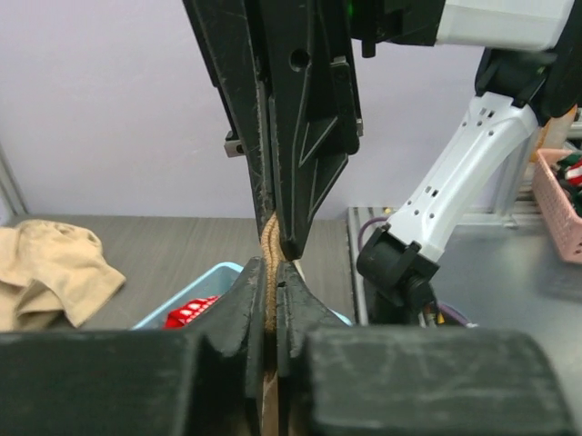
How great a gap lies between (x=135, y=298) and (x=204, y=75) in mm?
393

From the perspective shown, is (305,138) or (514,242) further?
(514,242)

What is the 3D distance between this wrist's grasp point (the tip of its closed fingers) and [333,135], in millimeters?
83

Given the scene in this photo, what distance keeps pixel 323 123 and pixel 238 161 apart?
1.929ft

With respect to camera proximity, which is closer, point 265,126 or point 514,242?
point 265,126

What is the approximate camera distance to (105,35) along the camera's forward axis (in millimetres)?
654

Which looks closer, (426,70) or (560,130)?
(426,70)

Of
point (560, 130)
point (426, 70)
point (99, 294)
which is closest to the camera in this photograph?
point (99, 294)

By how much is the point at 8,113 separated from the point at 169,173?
0.33 metres

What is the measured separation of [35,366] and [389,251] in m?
0.46

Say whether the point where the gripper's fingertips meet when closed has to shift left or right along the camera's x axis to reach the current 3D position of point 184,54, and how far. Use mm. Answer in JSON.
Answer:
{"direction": "left", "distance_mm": 175}

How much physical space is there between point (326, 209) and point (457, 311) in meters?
0.34

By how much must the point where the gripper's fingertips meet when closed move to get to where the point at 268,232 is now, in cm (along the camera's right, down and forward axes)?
(-0.1, -1.3, 0.5)

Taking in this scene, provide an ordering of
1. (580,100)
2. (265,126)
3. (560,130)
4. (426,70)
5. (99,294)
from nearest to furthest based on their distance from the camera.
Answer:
1. (265,126)
2. (580,100)
3. (99,294)
4. (426,70)
5. (560,130)

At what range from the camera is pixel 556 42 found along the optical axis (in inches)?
15.36

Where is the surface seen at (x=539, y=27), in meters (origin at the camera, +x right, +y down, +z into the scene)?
(0.230, -0.176, 0.370)

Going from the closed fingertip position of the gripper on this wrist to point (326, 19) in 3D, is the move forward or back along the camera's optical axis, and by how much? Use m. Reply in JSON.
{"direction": "forward", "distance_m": 0.027}

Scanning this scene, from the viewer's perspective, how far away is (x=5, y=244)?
0.67 metres

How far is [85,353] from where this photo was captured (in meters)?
0.03

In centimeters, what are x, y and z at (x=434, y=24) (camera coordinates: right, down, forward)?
(10.1, -13.7, 28.1)

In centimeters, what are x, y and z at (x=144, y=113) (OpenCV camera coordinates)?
(-27.5, -19.6, 72.3)

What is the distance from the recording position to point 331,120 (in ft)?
0.63

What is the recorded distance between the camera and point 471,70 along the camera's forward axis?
66.4cm

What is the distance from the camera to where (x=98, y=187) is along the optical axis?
0.81 metres

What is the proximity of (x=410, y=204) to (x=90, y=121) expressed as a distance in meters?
0.61

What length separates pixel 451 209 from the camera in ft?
1.46

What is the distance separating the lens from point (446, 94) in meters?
0.69
